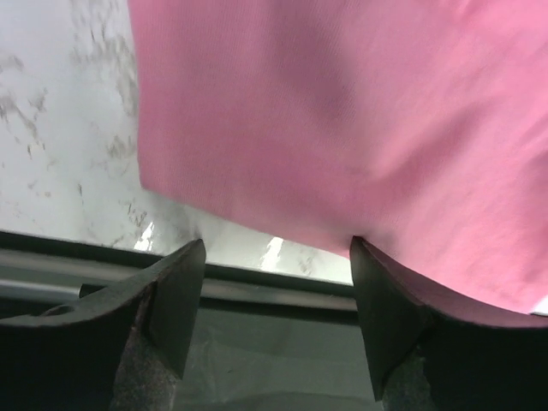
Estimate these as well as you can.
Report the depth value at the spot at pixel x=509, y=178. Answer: ~14.7 centimeters
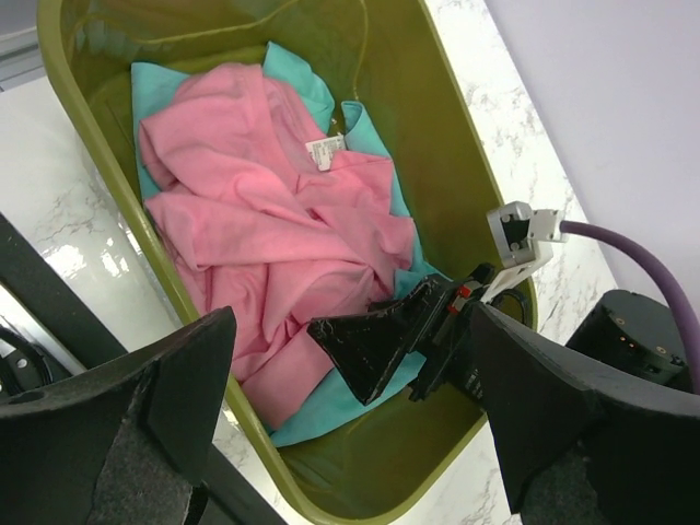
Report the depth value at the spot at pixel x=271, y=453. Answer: ~23.3 centimeters
